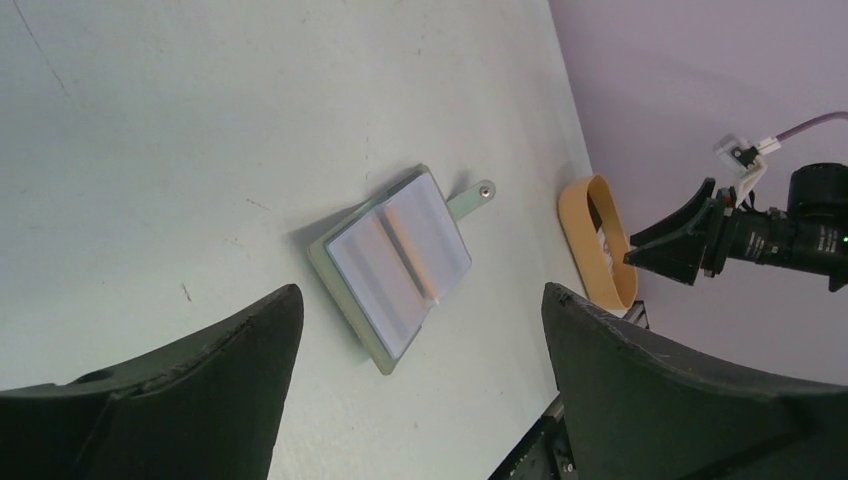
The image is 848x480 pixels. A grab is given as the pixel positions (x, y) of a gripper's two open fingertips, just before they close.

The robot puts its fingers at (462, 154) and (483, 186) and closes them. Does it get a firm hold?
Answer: No

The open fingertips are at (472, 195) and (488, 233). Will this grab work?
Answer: No

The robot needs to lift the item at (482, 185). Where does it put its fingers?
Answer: [[458, 179], [477, 217]]

